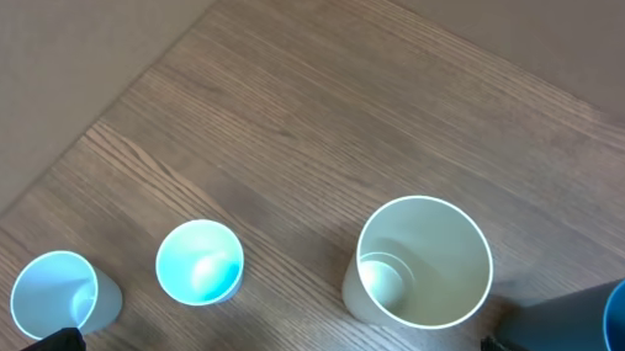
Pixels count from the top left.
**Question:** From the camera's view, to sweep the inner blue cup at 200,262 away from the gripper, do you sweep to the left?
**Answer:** yes

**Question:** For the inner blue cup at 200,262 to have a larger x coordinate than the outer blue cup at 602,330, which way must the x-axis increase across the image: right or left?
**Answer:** left

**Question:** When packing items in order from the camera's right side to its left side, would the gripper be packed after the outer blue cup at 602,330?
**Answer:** yes

